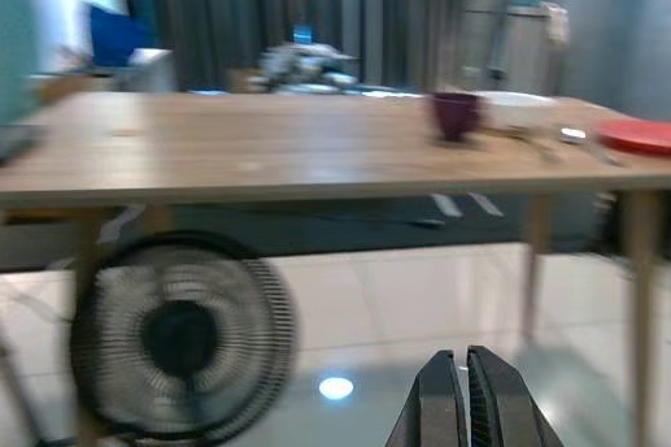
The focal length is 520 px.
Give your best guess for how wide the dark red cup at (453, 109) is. about 6.8 centimetres
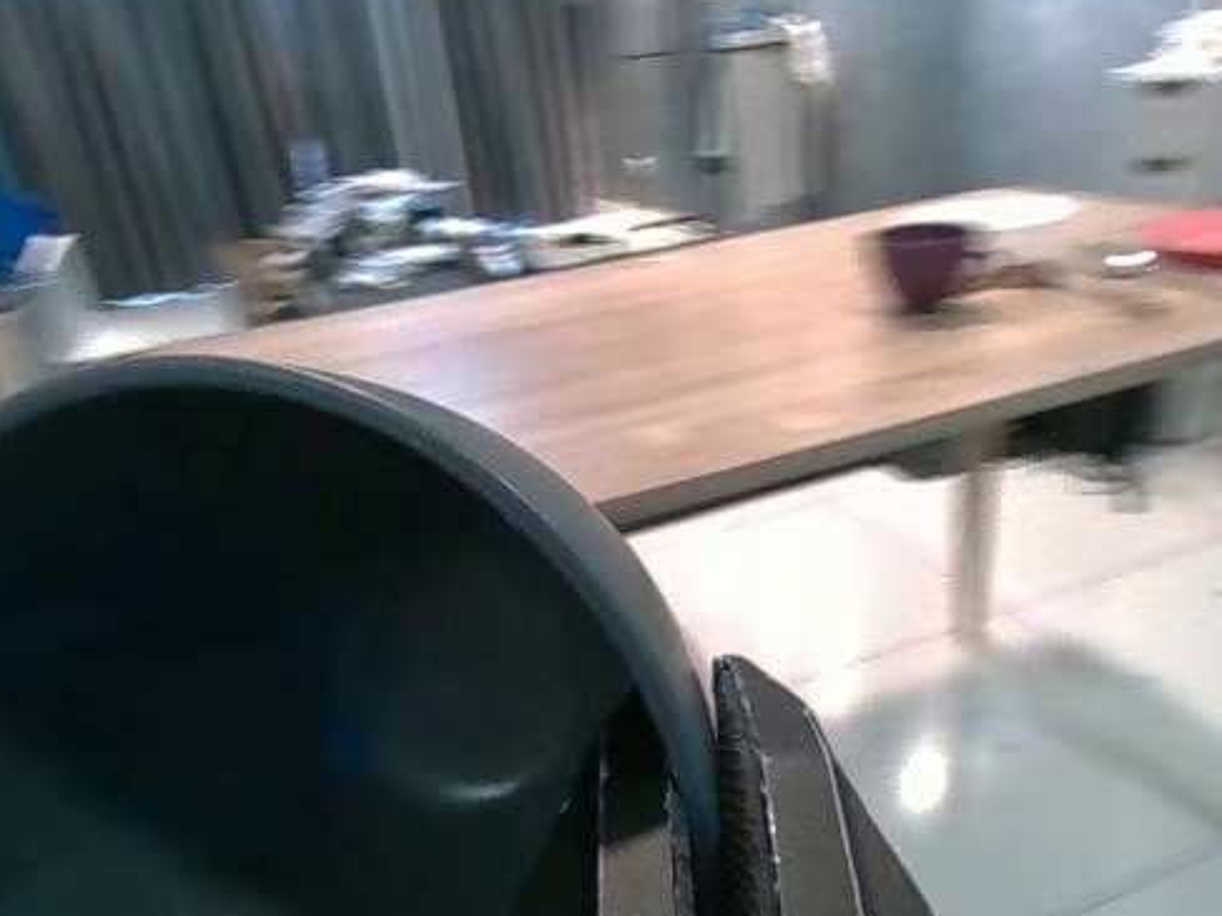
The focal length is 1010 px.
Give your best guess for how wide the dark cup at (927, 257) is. about 7.4 centimetres
